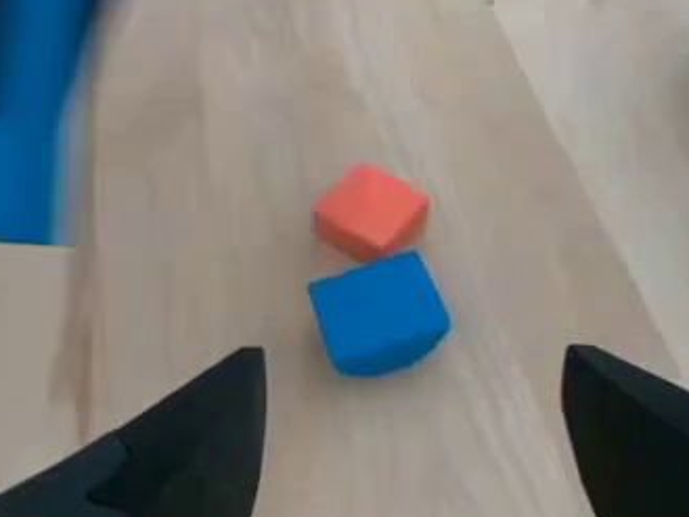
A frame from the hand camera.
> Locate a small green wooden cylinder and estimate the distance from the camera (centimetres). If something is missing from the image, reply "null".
null
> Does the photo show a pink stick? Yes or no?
no
